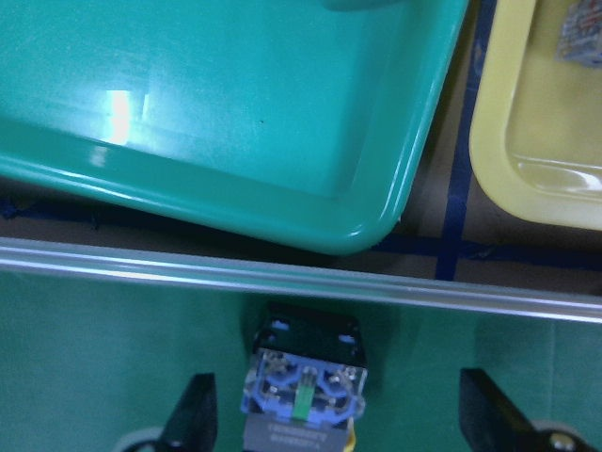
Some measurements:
distance from camera to pixel (378, 210) - 19 centimeters
deeper of pixel (371, 37) and pixel (81, 264) - pixel (371, 37)
pixel (473, 337) camera range - 16 centimeters
pixel (311, 334) → pixel (168, 98) length - 13 centimeters
pixel (499, 217) camera depth - 22 centimeters
distant one of pixel (168, 98), pixel (311, 334) - pixel (168, 98)
